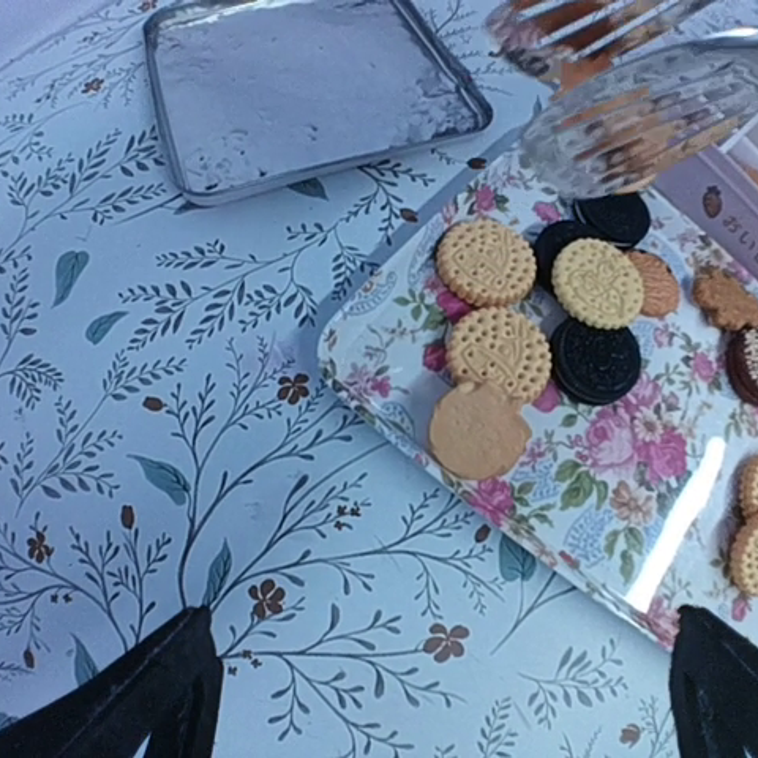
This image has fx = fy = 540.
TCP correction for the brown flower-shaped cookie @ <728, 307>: 162 millimetres to the right / 2 millimetres up
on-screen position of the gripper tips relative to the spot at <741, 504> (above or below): below
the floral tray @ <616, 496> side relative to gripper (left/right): right
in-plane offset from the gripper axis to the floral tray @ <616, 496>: 80 millimetres to the right / 67 millimetres down
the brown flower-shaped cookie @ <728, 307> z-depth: 277 millimetres
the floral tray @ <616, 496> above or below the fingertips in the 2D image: above
